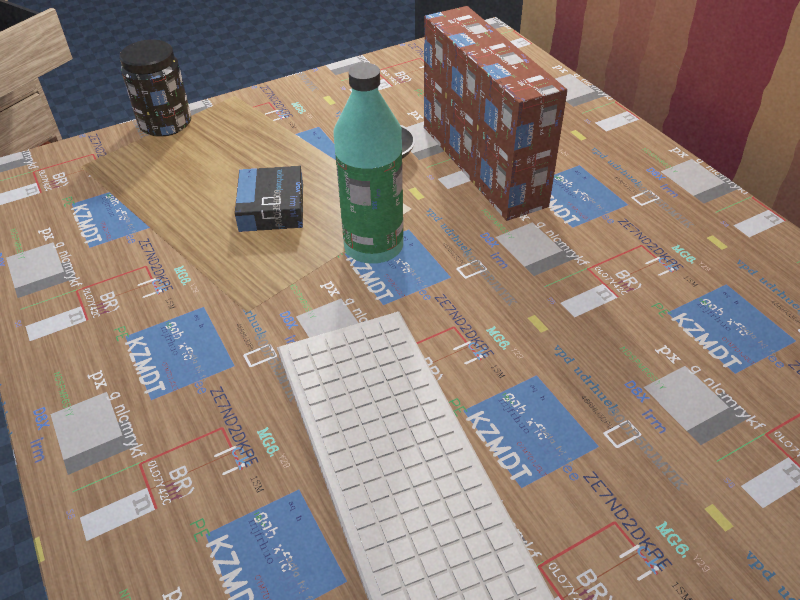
For the bottle located at column 369, row 170 versus the keyboard located at column 404, row 471, closer to the camera is the keyboard.
Comparing how far the spot at column 380, row 533 and the jar located at column 155, row 87 are from the camera, the nearer is the spot at column 380, row 533.
In this image, the depth of the box located at column 269, row 199 is roughly 88.8 cm.
